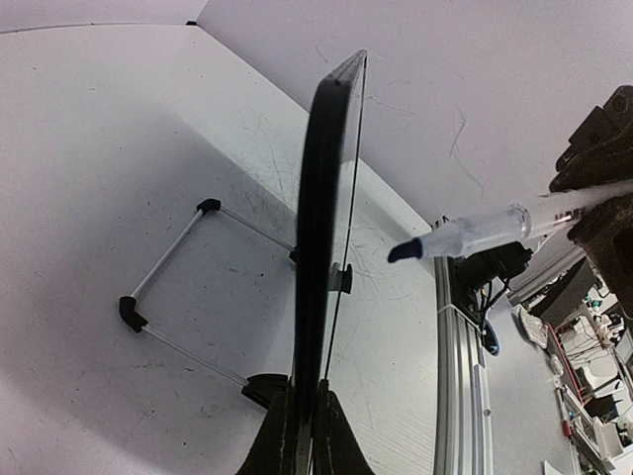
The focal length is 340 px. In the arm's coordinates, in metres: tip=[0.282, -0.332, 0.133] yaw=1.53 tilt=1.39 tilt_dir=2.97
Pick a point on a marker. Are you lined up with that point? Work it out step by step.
Marker: at (550, 213)
Spot straight below the gripper: (180, 457)
Offset right in the image ≈ 0.011 m
Offset up in the image ≈ 0.012 m
Image right, in the arm's axes = (cos(yaw), sin(yaw)) = (cos(1.53), sin(1.53)) = (0.041, 0.999)
Image up, in the arm's axes = (-sin(yaw), cos(yaw)) = (-0.999, 0.041)
Move = offset right × image right + offset up × image up = 0.011 × (0.041, 0.999) + 0.012 × (-0.999, 0.041) = (-0.012, 0.011) m
Goal = tip + move = (0.282, -0.332) + (-0.012, 0.011) = (0.270, -0.321) m
Length of the move = √((-0.012)² + 0.011²) = 0.016 m
Lined up (within 0.02 m)? 0.016 < 0.02, so yes
